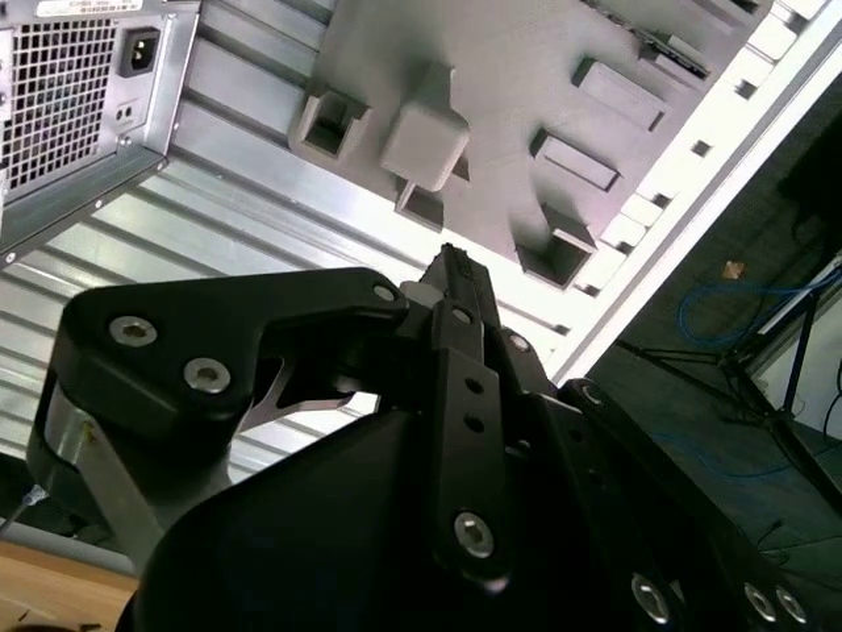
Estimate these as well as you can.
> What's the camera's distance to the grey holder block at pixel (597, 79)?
29.8 centimetres
